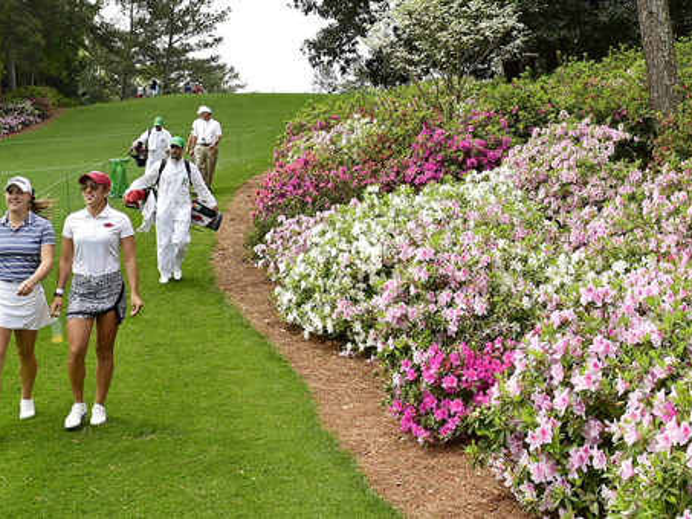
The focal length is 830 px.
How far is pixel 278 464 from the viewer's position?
5.92m

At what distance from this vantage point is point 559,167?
9.28 metres

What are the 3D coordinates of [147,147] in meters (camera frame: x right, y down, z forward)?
(-3.66, -2.07, 15.31)

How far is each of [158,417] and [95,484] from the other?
1.24 meters

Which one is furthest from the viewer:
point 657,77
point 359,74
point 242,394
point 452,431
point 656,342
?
point 359,74

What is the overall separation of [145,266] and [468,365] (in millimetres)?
6802

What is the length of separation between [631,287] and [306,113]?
561 inches

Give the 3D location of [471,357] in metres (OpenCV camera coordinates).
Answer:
(0.99, 0.78, 6.53)

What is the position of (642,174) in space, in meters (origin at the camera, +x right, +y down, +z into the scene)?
(3.25, -0.93, 9.04)

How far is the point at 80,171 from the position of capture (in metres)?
20.2

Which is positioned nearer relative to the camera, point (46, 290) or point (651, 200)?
point (651, 200)

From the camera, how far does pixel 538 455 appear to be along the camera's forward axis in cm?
478

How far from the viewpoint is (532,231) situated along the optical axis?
7778mm

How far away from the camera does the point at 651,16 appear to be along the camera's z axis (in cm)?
1089

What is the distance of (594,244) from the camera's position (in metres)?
6.87

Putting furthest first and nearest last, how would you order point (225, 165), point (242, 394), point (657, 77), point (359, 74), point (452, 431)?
1. point (359, 74)
2. point (225, 165)
3. point (657, 77)
4. point (242, 394)
5. point (452, 431)

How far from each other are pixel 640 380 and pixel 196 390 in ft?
13.7

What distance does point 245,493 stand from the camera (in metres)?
5.47

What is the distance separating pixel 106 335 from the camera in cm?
617

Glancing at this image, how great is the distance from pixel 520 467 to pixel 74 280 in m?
3.50

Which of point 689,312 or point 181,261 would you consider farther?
point 181,261

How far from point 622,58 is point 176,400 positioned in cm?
1370
